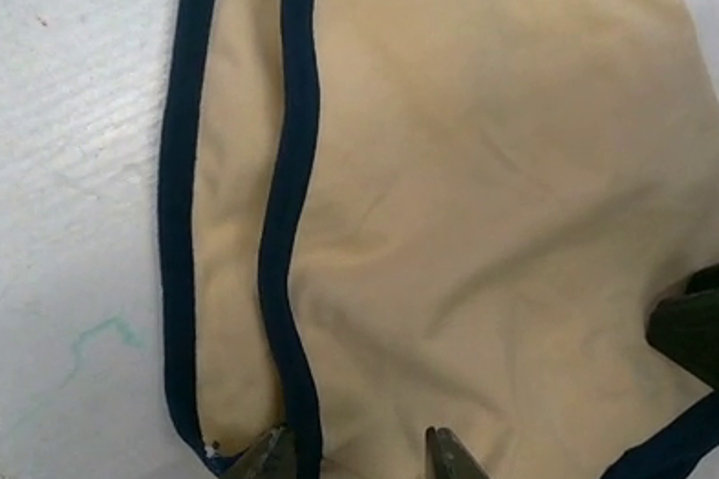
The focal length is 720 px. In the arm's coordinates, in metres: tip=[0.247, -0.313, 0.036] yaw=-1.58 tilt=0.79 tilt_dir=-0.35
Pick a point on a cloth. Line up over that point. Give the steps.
Cloth: pixel (445, 119)
Spot straight below the gripper: (333, 410)
Error right in the picture ~ 0.028 m
Error up in the picture ~ 0.070 m
Picture right, in the arm's axes = (cos(yaw), sin(yaw)) = (cos(-1.58), sin(-1.58)) = (-0.009, -1.000)
Picture up, in the arm's axes = (-sin(yaw), cos(yaw)) = (1.000, -0.009)
Move = error right * picture right + error up * picture up = 0.028 * (-0.009, -1.000) + 0.070 * (1.000, -0.009) = (0.070, -0.029) m
Target = tip + move = (0.247, -0.313) + (0.070, -0.029) = (0.317, -0.342) m
Length of the move = sqrt(0.070**2 + (-0.029)**2) = 0.076 m
Lined up before the move (within 0.02 m)? 0.076 >= 0.02, so no
